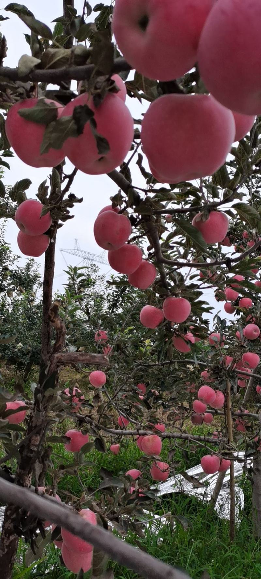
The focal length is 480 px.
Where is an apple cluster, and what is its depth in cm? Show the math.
Location: (78, 546)
Edge pixels: (73, 572), (84, 509)
Span in the image = sqrt((84 - 73)**2 + (572 - 509)**2) = 64 px
Actual span ~ 14.0 cm
Depth = focal length * actual span / span in the image = 480 * 14.0 / 64 = 105.0 cm
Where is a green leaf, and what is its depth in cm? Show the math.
Location: (40, 113)
Edge pixels: (19, 114), (57, 111)
Span in the image = sqrt((57 - 19)**2 + (114 - 111)**2) = 38 px
Actual span ~ 5.1 cm
Depth = focal length * actual span / span in the image = 480 * 5.1 / 38 = 64.4 cm
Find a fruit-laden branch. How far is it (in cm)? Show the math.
Location: (146, 431)
Edge pixels: (75, 417), (218, 442)
Span in the image = sqrt((218 - 75)**2 + (442 - 417)**2) = 145 px
Actual span ~ 58.4 cm
Depth = focal length * actual span / span in the image = 480 * 58.4 / 145 = 193.3 cm
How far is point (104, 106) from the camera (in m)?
0.636
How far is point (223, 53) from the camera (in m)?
0.514
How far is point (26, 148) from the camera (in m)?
0.703
